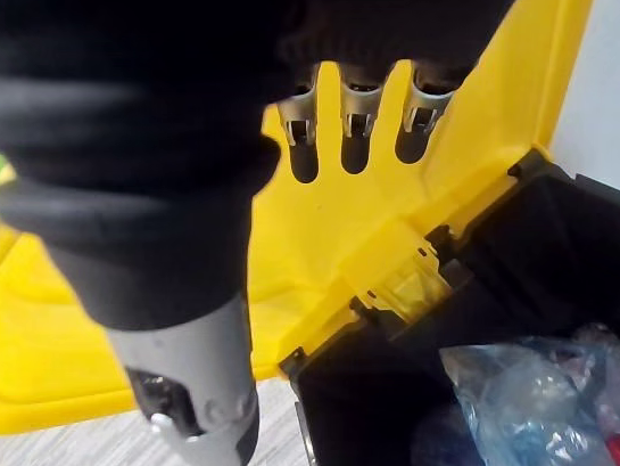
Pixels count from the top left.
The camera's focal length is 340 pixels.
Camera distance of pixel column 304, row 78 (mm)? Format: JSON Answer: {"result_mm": 67}
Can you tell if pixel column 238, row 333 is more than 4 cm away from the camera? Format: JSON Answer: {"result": true}
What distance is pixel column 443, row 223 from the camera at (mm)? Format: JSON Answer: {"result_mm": 350}
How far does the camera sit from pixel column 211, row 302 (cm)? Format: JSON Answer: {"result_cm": 6.5}
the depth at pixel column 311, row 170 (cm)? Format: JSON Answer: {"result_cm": 16.6}
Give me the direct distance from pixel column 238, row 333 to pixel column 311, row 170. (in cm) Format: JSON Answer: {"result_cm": 10.7}
